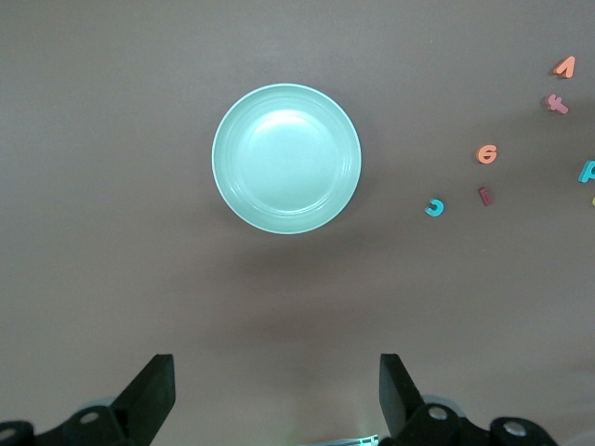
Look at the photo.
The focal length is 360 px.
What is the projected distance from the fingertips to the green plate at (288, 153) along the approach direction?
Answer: about 0.342 meters
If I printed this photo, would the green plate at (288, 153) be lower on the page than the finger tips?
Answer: no
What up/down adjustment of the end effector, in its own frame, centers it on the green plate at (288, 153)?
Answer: up: 0.133 meters
